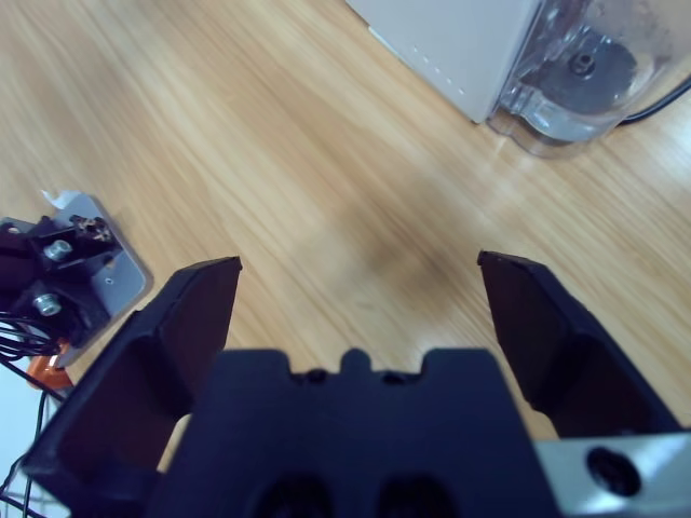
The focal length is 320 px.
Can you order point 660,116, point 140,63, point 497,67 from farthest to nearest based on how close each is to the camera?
point 140,63, point 660,116, point 497,67

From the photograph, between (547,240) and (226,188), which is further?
(226,188)

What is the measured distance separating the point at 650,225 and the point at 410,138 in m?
0.177

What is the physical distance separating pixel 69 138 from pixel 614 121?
1.436 ft

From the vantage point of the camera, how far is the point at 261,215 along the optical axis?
25.6cm

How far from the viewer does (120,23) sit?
301mm

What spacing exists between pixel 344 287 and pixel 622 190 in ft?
0.679

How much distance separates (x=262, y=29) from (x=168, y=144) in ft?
0.423

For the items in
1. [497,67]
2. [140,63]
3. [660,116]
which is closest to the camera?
[497,67]

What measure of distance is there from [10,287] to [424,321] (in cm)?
29.6

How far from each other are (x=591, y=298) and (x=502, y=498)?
0.228 metres

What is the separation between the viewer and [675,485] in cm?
4.2

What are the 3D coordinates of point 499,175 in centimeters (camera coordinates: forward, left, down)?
(23.5, -10.6, -7.2)

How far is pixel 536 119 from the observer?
0.672 feet

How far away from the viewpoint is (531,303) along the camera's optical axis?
90 millimetres

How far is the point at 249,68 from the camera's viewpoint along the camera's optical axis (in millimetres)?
274

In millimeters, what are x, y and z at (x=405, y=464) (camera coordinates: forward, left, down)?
(42, -7, 25)

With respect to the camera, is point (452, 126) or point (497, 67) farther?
point (452, 126)

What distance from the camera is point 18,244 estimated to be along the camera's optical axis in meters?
0.223

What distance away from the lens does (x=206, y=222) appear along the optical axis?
262 mm

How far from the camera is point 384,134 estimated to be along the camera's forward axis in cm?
25.0

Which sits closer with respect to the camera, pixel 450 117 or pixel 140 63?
pixel 450 117

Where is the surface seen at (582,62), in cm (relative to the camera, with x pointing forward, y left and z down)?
(15.4, -11.2, -10.4)
